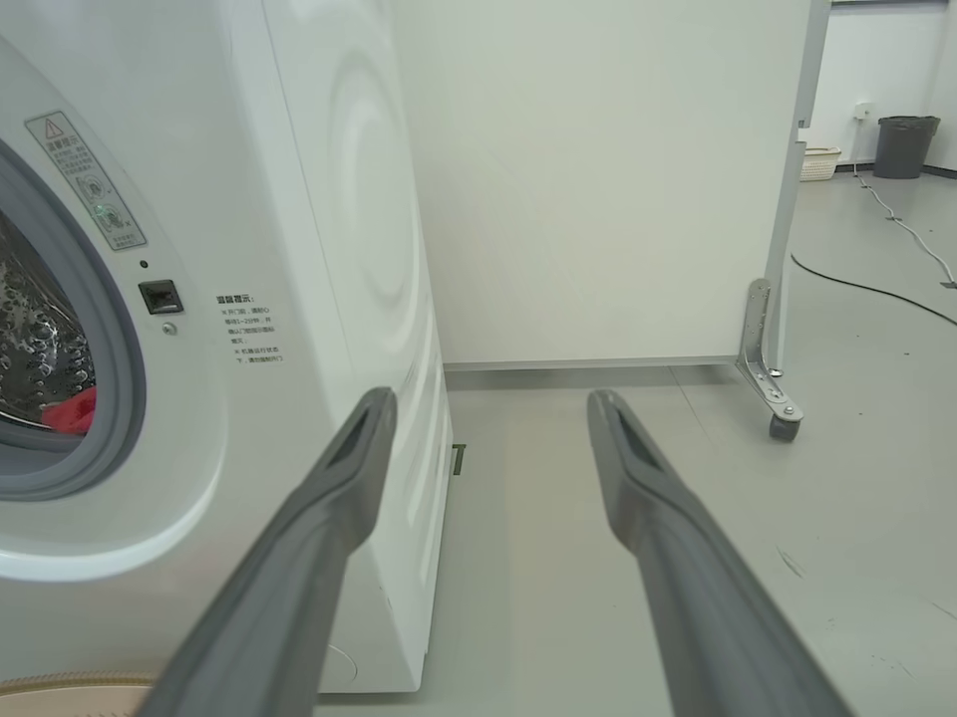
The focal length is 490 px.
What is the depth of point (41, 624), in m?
0.43
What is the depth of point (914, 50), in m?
2.24
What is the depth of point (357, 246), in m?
0.38
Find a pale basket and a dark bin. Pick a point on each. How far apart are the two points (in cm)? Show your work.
Pale basket: at (818, 162), depth ≈ 239.6 cm
Dark bin: at (905, 145), depth ≈ 227.6 cm
Gap in the image plane ≈ 36.9 cm
Depth gap = 239.6 - 227.6 = 12.0 cm
Distance = √(gap in the image plane² + depth gap²) = √(36.9² + 12.0²) = 38.8 cm
